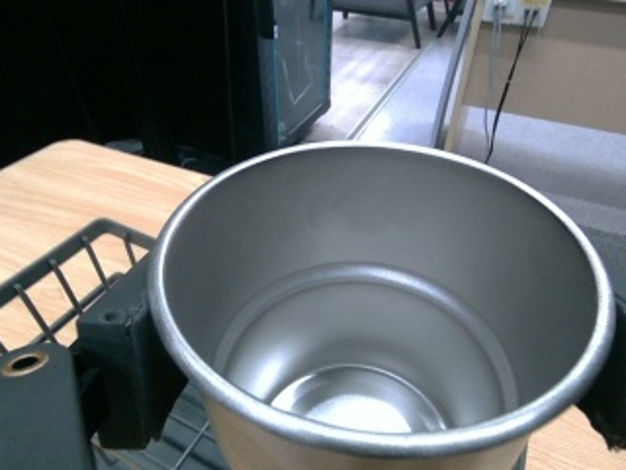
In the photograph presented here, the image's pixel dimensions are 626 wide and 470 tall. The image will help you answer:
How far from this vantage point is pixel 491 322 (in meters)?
0.093

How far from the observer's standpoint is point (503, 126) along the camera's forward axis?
199.3 centimetres

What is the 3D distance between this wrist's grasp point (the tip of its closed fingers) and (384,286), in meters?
0.010

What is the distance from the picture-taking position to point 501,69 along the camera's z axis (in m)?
1.275

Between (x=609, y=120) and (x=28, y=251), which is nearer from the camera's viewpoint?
(x=28, y=251)

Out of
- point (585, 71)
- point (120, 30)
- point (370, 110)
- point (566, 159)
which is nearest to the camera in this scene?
point (585, 71)

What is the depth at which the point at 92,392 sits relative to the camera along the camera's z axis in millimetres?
65

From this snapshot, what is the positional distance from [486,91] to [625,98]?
391 mm

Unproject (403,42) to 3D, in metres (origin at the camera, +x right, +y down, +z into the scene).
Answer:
(0.650, -1.371, 2.995)

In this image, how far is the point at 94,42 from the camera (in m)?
1.289

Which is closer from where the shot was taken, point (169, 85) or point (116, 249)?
point (116, 249)

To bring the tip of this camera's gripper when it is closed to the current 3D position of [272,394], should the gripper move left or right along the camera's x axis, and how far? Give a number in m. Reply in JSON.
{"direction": "left", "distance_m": 0.023}

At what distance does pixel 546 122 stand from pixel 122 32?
1.877 metres

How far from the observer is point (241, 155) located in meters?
1.566

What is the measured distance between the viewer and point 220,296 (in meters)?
0.090

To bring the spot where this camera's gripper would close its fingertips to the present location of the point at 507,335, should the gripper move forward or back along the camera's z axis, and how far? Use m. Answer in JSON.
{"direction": "back", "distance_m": 0.023}

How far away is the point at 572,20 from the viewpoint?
44.95 inches

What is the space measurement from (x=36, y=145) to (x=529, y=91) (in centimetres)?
145.9

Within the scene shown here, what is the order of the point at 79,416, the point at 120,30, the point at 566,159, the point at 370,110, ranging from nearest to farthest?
the point at 79,416 → the point at 120,30 → the point at 566,159 → the point at 370,110

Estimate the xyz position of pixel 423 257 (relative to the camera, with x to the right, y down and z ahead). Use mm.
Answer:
(27, 6, 103)

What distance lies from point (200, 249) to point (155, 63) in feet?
4.933

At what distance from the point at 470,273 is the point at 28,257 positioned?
0.389 meters

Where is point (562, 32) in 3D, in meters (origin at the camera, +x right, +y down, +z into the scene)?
(0.704, -0.571, 1.165)

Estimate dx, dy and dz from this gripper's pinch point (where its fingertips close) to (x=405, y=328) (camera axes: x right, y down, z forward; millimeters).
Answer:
(12, 19, 2)

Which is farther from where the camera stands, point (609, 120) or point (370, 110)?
point (370, 110)

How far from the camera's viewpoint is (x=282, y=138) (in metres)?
1.677

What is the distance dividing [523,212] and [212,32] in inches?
54.75
